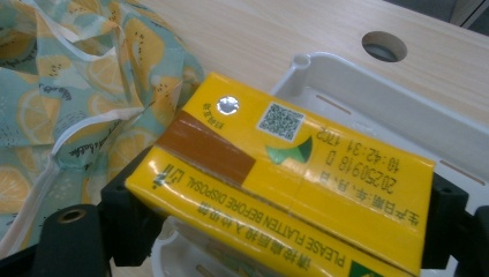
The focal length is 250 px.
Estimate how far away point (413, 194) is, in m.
0.066
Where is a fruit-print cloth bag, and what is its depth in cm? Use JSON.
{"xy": [100, 72], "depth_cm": 17.7}
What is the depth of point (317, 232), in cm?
6.1
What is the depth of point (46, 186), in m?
0.118
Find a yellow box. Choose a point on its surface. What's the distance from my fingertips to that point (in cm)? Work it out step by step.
Where the fingertips would meet: pixel (263, 153), depth ≈ 11.2 cm
Yellow box: pixel (250, 158), depth ≈ 7.0 cm
Ahead = object depth - fingertip depth = 7.0 - 11.2 = -4.2 cm
Right of the fingertips ≈ -0.7 cm
Down from the fingertips ≈ -0.1 cm
Total distance = √(ahead² + right² + down²) = √((-4.2)² + (-0.7)² + (-0.1)²) = 4.3 cm
